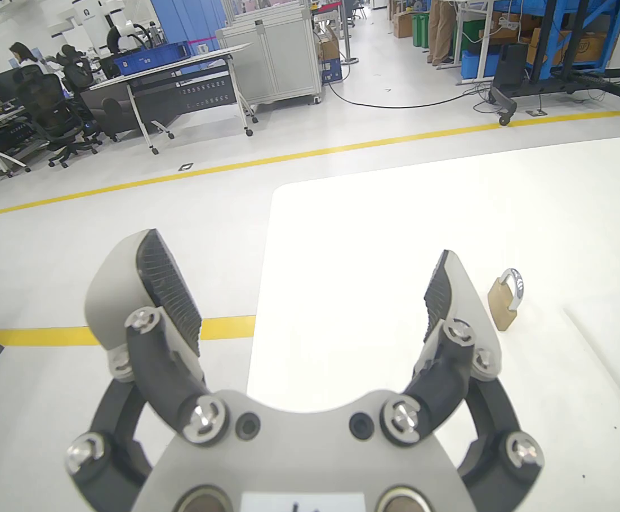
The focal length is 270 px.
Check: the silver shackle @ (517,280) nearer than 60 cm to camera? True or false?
true
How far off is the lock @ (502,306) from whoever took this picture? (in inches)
It's 10.3 in away.
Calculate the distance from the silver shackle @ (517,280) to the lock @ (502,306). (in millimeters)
Approximately 34 mm.
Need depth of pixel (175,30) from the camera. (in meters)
Depth: 5.419 m.
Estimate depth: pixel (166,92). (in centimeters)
I'd estimate 253.3 cm.
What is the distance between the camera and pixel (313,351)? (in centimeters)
30.0 cm.
